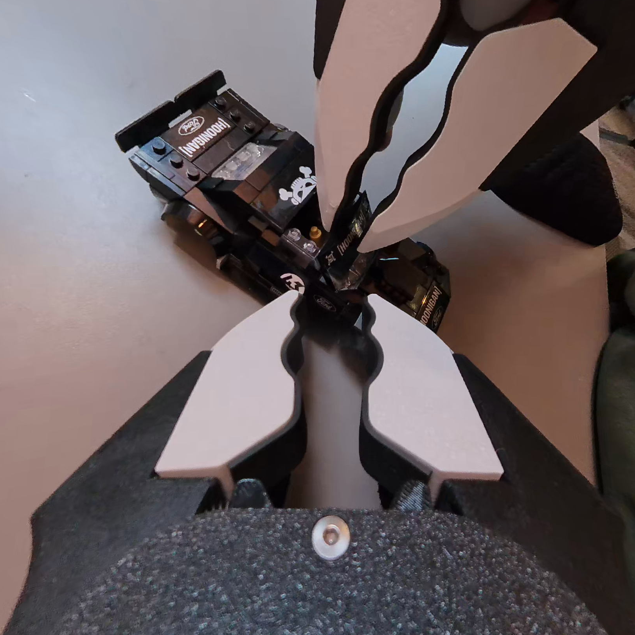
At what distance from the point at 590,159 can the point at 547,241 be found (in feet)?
0.381

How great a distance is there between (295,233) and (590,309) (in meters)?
0.277

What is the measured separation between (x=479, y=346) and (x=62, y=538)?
20.9cm

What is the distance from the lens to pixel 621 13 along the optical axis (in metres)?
0.070

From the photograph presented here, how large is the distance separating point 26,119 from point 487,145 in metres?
0.188

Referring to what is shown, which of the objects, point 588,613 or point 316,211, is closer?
point 588,613

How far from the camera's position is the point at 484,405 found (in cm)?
7.5

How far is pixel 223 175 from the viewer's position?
0.138 metres

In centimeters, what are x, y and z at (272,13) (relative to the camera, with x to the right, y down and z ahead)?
(-3.0, -21.1, 22.3)

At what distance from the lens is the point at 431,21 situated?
3.35 inches

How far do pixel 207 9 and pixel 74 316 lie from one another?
0.675ft

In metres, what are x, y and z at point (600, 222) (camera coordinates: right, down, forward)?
(0.264, -0.089, 0.277)

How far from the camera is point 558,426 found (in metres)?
0.204

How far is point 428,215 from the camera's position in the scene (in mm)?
115

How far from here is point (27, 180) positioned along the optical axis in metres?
0.138

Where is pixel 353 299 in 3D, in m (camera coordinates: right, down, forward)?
(0.017, -0.008, 0.145)

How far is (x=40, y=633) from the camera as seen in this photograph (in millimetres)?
44

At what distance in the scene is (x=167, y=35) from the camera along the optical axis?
0.185 metres

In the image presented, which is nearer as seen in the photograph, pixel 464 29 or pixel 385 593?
pixel 385 593

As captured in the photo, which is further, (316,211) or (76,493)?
(316,211)

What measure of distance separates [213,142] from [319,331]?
9.9 cm
